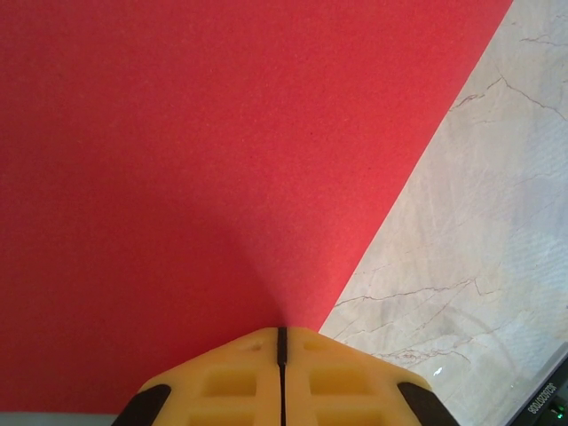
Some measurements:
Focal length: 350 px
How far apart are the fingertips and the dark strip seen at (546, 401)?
13.3 inches
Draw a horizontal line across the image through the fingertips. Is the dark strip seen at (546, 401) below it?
yes
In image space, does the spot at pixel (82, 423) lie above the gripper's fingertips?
no
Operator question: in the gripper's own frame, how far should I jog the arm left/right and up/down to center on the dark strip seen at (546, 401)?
9.2 inches to the right; 8.1 inches down
